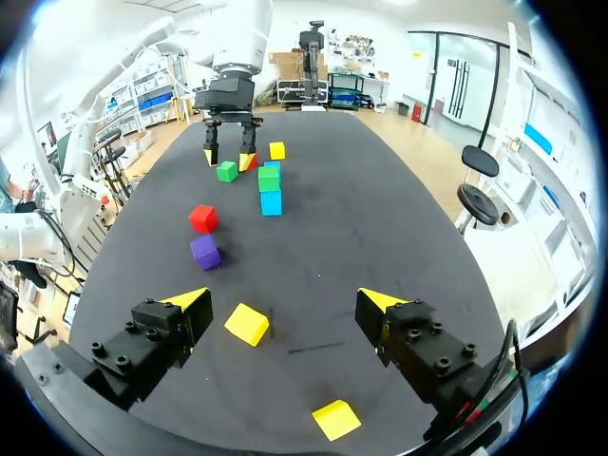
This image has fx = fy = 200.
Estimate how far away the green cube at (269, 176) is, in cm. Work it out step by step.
True size ~ 3.8 cm
Edge pixels: (269, 166), (269, 191)
Apparent size = 191 - 166 = 25 px
Distance from the camera = focal length * true size / apparent size = 200 * 3.8 / 25 = 30.4 cm
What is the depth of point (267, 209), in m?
0.30
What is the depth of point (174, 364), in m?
0.05
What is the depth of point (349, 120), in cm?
65.5
